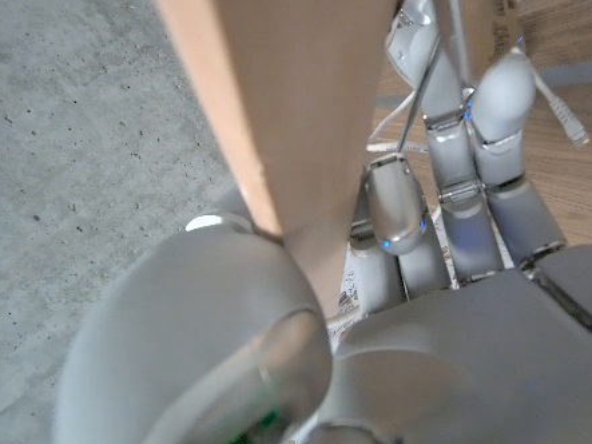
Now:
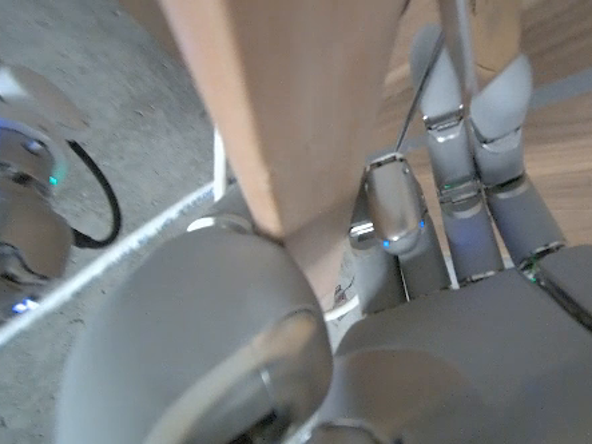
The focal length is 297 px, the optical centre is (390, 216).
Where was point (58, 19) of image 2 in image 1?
out of view
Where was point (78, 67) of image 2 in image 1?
out of view
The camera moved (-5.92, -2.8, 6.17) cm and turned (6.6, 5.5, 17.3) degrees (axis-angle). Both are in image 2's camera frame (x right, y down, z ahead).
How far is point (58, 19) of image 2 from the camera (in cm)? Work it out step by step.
In image 1: out of view, so can't triangulate
Depth by eye ≈ 47.4 cm
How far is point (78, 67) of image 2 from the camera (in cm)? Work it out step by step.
In image 1: out of view, so can't triangulate
Depth by eye ≈ 48.5 cm
